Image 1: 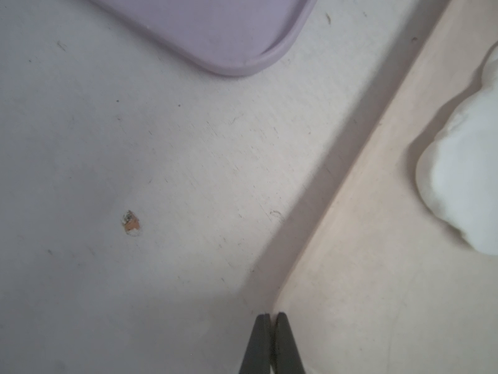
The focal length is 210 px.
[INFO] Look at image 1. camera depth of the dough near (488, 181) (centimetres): 10.2
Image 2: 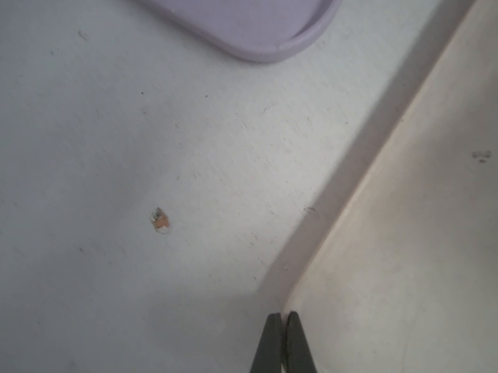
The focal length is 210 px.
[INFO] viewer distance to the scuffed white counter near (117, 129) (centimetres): 10.8
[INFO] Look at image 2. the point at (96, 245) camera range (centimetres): 11.0
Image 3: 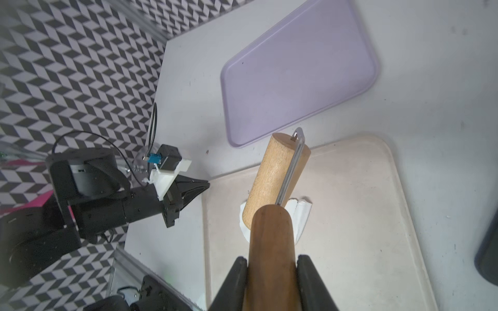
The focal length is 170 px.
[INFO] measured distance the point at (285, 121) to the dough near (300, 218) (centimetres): 16.5
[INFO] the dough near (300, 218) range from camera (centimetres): 28.9
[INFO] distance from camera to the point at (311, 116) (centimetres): 30.8
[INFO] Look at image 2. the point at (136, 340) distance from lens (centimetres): 11.0
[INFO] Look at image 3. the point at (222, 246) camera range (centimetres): 36.5
